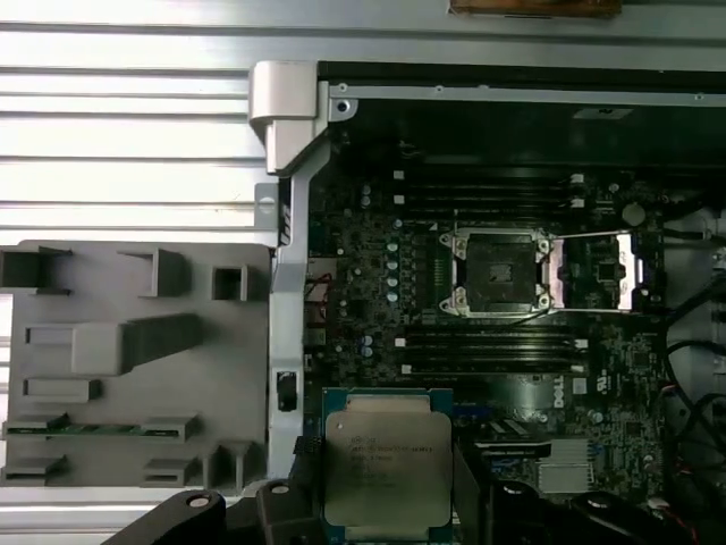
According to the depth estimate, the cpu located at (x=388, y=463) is 150 mm from the camera.
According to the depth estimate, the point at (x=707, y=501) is 370 mm from the camera.
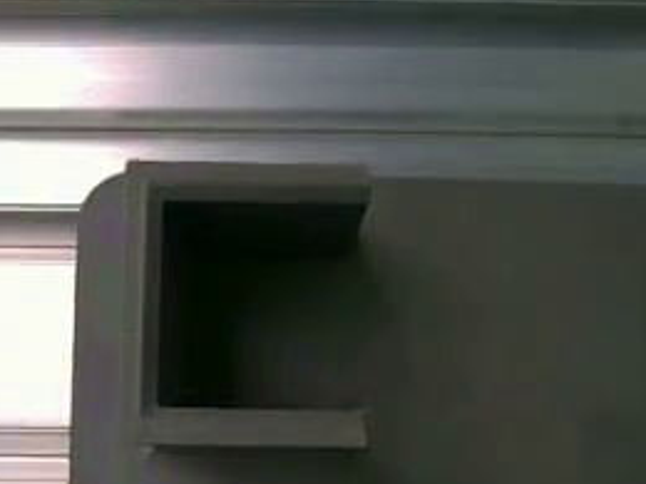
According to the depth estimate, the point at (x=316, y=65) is 188 mm from the camera.
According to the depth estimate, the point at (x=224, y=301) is 171 mm from the camera.
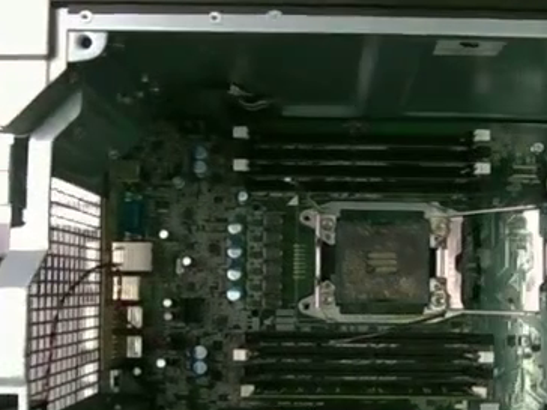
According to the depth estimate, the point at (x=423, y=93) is 327 mm from the camera.
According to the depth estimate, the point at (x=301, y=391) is 361 mm from the camera.
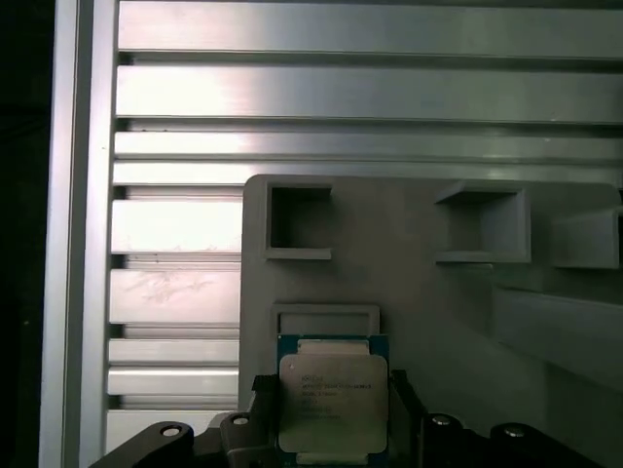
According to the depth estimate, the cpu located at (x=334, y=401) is 149 mm from the camera.
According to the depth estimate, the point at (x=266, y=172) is 226 mm from the camera.
